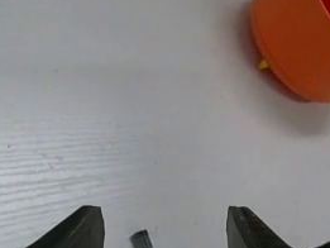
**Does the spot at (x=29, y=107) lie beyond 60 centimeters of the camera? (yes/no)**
no

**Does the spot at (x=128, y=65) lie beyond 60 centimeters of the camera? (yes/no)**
no

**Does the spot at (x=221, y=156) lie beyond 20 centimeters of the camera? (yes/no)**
yes

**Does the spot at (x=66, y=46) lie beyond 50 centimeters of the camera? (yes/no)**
no

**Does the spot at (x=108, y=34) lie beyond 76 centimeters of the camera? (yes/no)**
no

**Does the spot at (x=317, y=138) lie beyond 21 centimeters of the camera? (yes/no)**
yes

